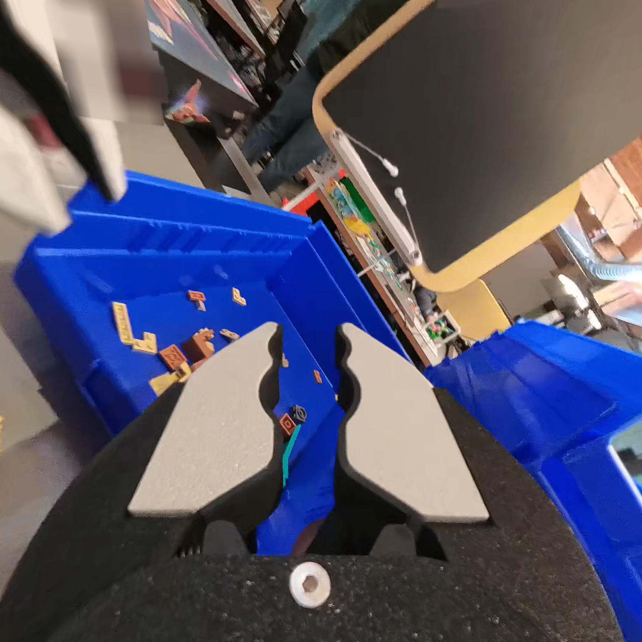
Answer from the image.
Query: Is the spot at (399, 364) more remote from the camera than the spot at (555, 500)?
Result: No
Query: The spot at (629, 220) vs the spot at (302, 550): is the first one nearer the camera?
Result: No
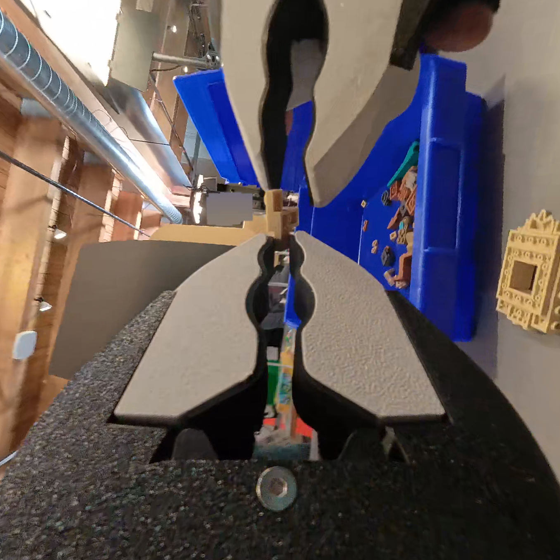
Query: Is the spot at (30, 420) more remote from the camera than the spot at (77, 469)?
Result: Yes
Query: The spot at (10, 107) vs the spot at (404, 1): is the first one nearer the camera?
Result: No
